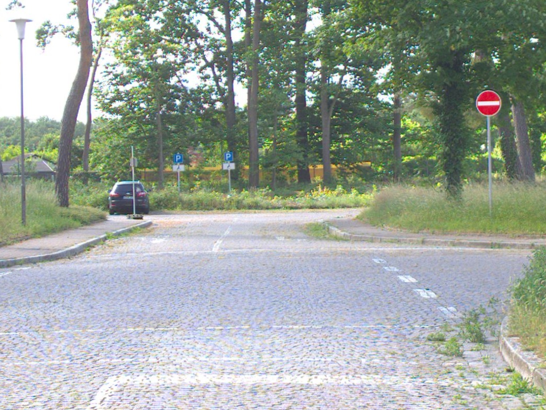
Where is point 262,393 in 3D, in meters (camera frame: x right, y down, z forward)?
(-0.07, 1.32, 12.69)

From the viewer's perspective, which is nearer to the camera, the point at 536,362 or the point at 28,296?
the point at 536,362

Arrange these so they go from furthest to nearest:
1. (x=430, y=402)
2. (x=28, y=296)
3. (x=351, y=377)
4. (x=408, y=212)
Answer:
(x=408, y=212), (x=28, y=296), (x=351, y=377), (x=430, y=402)

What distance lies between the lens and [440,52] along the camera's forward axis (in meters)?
43.6

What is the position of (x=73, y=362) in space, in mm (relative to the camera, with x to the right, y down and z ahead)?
(-1631, 1279, 14711)

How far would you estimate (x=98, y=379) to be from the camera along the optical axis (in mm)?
13389

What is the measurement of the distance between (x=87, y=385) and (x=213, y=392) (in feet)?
3.42

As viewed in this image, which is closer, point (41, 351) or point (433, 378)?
point (433, 378)

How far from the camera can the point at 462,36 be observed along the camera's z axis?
43.5 metres

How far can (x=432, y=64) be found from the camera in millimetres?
48641

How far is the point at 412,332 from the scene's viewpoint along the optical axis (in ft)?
56.6

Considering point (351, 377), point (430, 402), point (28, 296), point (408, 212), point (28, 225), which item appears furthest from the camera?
point (408, 212)

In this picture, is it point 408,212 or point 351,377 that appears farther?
point 408,212

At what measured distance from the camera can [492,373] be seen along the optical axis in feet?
46.4

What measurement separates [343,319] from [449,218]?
1051 inches

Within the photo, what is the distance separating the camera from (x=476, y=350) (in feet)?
51.1

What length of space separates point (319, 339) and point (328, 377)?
2.93 m

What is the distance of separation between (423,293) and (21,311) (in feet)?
17.2

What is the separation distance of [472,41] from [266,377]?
3072 centimetres

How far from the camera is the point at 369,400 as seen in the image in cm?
1222

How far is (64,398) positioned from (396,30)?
3559 centimetres

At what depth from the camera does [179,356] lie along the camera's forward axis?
15.1m

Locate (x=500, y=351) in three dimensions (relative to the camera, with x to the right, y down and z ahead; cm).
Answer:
(197, 126, 1567)
